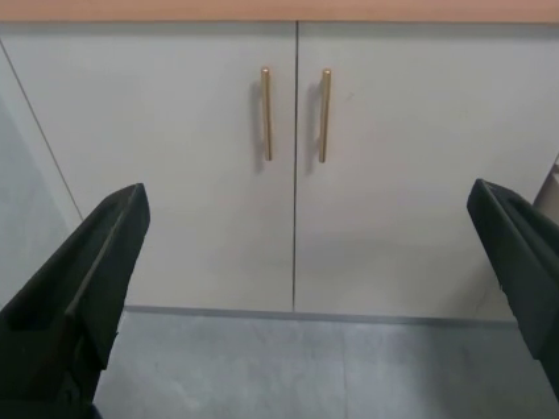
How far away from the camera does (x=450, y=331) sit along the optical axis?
106.2 centimetres

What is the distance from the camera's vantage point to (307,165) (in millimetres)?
703

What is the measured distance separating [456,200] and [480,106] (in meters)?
0.185

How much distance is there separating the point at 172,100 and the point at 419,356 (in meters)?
0.813

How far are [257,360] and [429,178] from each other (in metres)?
0.597

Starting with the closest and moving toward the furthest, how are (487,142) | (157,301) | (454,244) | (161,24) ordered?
(161,24) < (487,142) < (454,244) < (157,301)

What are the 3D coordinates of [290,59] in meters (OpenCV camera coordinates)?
(0.015, -0.202, 0.582)

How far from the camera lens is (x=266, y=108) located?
23.71 inches

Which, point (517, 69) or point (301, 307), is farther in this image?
point (301, 307)

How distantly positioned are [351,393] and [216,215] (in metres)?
0.520

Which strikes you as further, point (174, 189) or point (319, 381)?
point (319, 381)

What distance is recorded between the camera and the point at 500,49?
0.560m

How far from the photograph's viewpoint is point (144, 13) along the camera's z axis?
0.541 m

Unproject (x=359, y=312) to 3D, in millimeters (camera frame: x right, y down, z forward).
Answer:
(185, 242, 985)

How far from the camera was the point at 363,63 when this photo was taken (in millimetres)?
582

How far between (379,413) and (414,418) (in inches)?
3.02

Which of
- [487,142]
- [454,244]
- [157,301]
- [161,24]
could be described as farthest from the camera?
[157,301]

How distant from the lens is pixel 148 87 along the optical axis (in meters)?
0.618

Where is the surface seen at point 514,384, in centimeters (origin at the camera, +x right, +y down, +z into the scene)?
(54.3, 40.3, 96.3)

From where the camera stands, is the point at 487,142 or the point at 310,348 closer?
the point at 487,142

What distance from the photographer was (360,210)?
76.5 cm

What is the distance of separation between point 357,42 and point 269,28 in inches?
4.59

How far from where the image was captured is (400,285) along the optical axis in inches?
35.88
